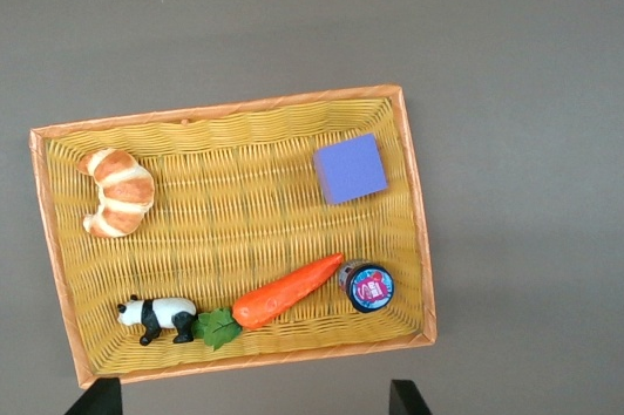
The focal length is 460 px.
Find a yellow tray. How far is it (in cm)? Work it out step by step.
Location: (215, 111)
Edge pixels: (51, 259), (425, 212)
Size in pixels = √((425 − 51)² + (259 − 212)²) = 377 px
Actual size ≈ 39.9 cm
Depth = focal length × actual size ÷ size in pixels = 460 × 39.9 ÷ 377 = 48.7 cm
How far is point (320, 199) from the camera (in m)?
0.540
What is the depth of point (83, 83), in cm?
52.9
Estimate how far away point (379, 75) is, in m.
0.539
